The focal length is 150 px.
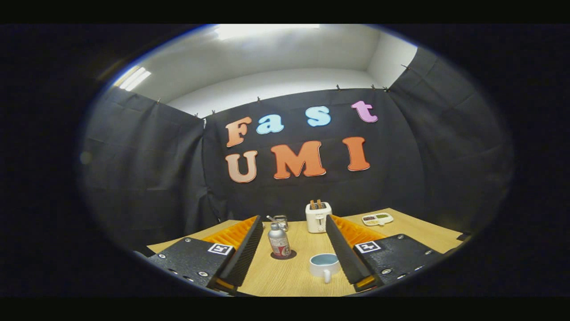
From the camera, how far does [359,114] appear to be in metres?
0.960

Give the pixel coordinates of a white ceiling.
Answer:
[267, 49]

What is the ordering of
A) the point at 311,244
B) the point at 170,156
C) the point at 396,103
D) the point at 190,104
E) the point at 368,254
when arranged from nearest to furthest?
1. the point at 368,254
2. the point at 311,244
3. the point at 396,103
4. the point at 170,156
5. the point at 190,104

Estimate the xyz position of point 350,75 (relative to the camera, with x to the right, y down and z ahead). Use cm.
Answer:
(73.6, -125.3, 129.5)

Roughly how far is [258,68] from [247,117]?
952mm

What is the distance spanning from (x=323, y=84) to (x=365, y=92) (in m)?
0.577

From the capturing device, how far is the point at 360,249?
68mm

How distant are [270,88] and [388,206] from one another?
175.5 centimetres

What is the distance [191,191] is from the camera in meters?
1.222

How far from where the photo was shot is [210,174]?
138.4cm

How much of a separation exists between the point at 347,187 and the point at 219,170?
1.209 m

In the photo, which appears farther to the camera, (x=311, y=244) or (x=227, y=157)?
(x=227, y=157)

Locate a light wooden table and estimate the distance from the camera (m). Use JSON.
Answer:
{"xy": [290, 271], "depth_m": 0.368}

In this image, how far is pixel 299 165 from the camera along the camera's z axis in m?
1.078

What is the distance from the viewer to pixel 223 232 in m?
0.100

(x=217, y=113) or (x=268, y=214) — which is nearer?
(x=268, y=214)

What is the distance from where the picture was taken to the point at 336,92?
1.016 meters

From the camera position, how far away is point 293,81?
1.411 meters

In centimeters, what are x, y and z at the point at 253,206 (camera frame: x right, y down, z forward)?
(-30.9, 39.9, 119.9)
